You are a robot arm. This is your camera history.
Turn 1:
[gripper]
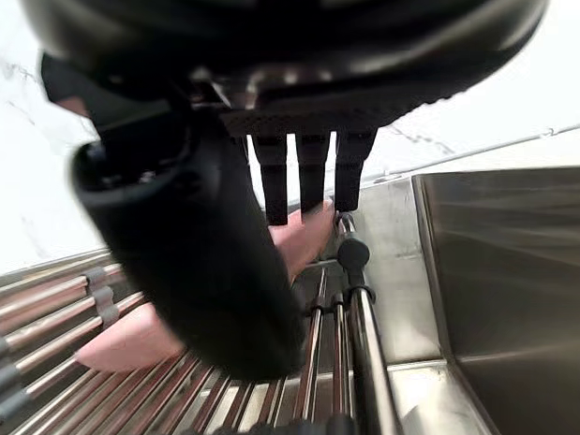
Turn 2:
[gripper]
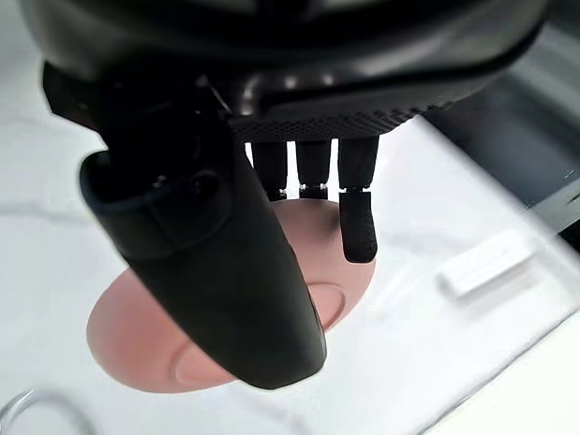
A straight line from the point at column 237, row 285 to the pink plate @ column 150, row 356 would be 10 cm long.
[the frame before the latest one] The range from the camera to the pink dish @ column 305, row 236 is 13 cm.
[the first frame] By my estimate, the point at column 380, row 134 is 43 cm from the camera.
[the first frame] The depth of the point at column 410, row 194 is 27 cm.
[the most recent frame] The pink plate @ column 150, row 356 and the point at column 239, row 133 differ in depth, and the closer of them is the point at column 239, row 133.
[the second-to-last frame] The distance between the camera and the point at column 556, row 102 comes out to 38 cm.
